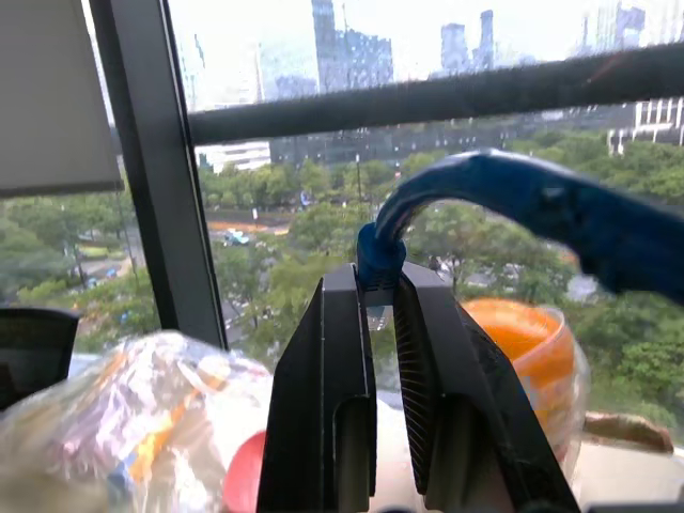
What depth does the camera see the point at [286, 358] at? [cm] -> ~7.2 cm
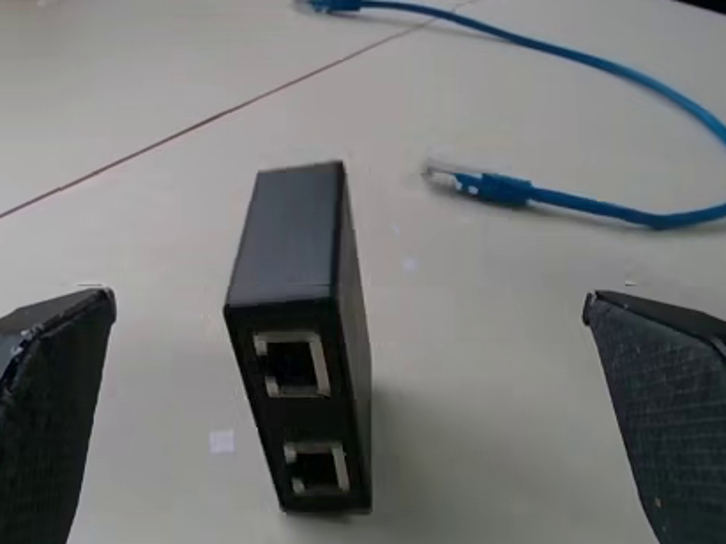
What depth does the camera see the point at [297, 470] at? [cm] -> ~13.3 cm
